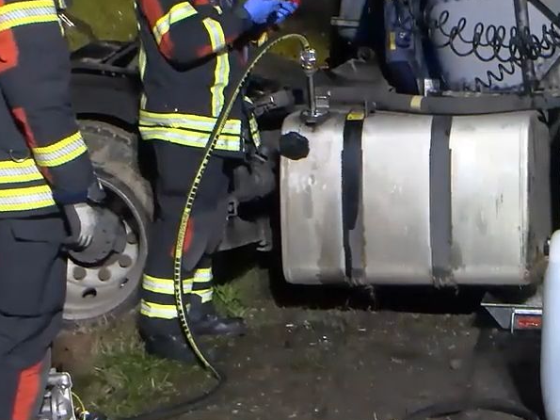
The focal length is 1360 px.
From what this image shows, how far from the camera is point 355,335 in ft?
18.1

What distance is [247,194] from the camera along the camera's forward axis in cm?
541

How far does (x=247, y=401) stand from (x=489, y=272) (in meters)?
1.06

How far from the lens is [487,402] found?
180 inches

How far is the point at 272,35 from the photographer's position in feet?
27.6

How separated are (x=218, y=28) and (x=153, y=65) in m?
0.33

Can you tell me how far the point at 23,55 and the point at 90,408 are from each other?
71.2 inches

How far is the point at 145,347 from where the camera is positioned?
5347 millimetres

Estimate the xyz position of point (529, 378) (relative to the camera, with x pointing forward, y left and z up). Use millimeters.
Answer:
(4933, -915, -618)

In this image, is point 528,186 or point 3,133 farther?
point 528,186

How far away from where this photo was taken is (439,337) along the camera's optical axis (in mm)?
5455

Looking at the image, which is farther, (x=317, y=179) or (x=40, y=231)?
(x=317, y=179)

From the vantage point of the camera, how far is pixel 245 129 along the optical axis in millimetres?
5317

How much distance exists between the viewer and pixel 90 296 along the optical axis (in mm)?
5599

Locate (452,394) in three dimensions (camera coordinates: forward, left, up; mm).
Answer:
(4871, -621, -663)

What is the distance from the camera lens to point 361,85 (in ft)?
19.3

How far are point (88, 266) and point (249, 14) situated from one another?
1252mm

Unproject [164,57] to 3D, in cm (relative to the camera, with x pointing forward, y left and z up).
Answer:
(512, 42, 57)

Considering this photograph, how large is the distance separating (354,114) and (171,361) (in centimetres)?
119

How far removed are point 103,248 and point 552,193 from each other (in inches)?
71.2
